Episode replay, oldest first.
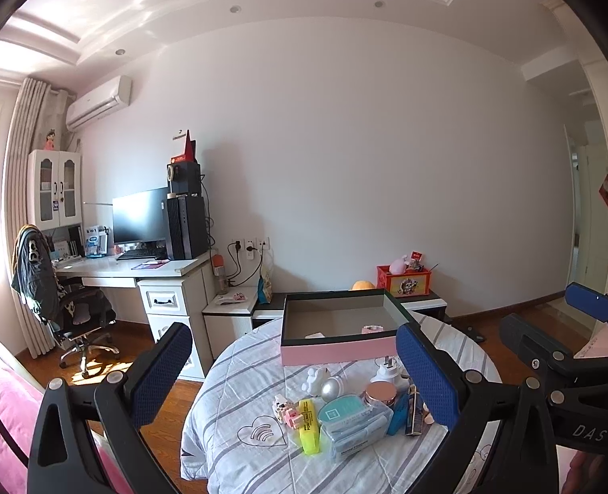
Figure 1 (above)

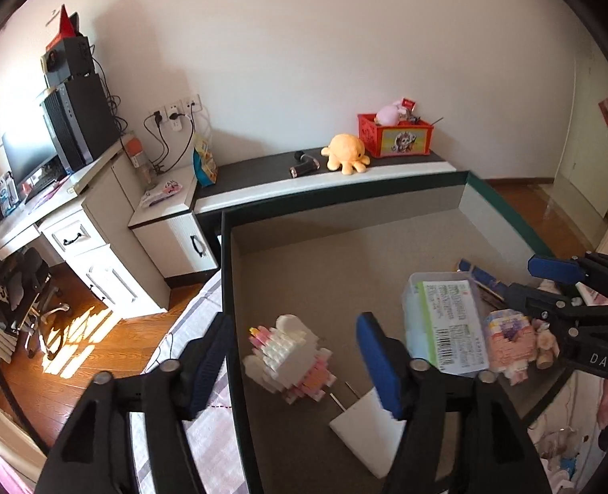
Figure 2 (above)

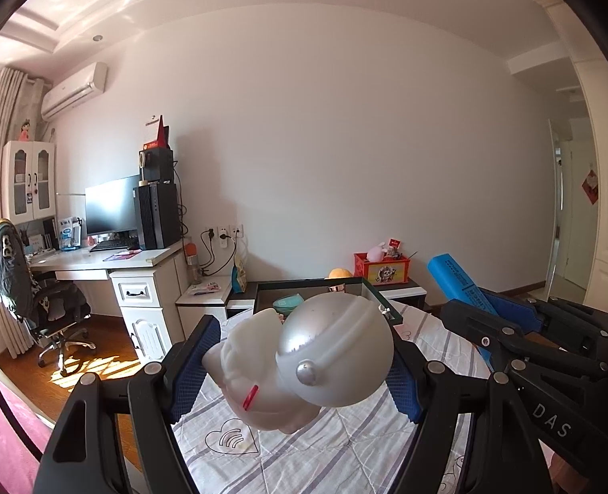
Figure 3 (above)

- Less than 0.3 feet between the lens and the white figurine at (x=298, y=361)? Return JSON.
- {"estimate": true}
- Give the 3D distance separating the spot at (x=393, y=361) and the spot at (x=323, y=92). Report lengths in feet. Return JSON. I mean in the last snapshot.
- {"estimate_ft": 5.7}
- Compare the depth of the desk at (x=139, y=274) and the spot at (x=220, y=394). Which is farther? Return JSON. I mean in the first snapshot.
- {"estimate": "desk at (x=139, y=274)"}
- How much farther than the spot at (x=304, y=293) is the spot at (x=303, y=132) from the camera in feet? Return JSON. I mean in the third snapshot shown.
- {"estimate_ft": 2.8}
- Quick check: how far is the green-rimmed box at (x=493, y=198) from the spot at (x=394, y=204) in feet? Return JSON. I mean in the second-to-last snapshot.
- {"estimate_ft": 0.4}
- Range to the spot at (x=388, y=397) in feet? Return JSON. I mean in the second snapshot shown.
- {"estimate_ft": 0.2}
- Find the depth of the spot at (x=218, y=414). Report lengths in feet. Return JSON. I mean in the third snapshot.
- {"estimate_ft": 0.9}
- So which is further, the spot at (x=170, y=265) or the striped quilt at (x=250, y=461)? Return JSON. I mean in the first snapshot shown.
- {"estimate": "spot at (x=170, y=265)"}
